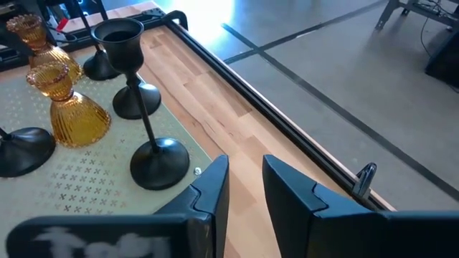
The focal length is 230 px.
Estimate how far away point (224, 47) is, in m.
2.19
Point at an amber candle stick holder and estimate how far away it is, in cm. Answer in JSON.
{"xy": [80, 119], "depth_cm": 28.2}
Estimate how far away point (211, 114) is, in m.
0.52
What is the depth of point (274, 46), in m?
2.24
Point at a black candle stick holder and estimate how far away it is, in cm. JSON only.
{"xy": [160, 160], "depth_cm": 25.5}
